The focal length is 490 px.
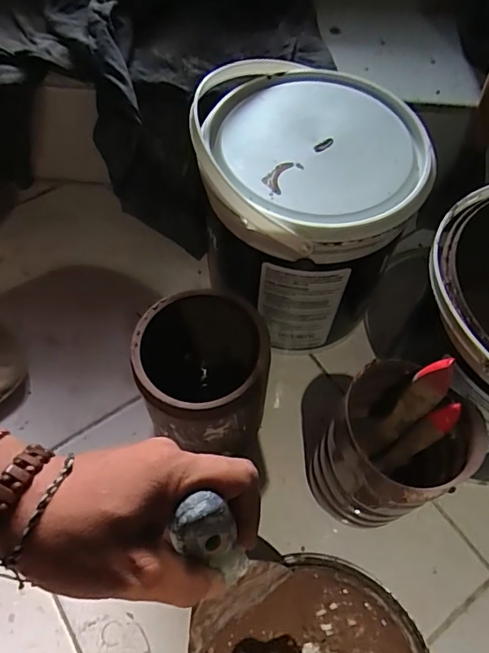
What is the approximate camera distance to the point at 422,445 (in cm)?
34.1

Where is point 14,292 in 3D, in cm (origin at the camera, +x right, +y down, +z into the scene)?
(-25.2, -3.7, 53.2)

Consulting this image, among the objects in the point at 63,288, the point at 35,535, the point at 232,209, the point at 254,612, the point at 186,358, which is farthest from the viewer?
the point at 63,288

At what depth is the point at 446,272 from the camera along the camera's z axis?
0.333m

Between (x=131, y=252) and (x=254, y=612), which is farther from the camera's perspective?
(x=131, y=252)

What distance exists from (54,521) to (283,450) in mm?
276

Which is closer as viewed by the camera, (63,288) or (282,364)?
(282,364)

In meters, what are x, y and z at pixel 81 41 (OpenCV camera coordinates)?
(-0.171, -0.298, 0.510)

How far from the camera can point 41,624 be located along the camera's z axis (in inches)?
14.86

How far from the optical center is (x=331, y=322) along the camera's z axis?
45.4 cm

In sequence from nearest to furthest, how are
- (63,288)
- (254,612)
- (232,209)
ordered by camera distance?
(232,209)
(254,612)
(63,288)

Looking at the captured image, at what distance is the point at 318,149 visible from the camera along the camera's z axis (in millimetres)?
382

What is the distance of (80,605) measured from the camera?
0.381 m

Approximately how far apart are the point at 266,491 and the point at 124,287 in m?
0.267

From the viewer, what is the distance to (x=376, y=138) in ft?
1.267

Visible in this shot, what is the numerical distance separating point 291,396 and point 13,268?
348 millimetres

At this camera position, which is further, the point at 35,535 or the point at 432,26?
the point at 432,26

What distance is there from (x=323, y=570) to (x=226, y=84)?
1.346 ft

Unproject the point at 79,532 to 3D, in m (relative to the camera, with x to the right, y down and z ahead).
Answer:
(-0.070, 0.087, 0.205)

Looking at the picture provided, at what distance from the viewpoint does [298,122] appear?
39.5 centimetres

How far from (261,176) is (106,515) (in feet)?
0.841

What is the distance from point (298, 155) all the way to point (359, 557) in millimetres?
331

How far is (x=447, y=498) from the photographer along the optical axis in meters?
0.433
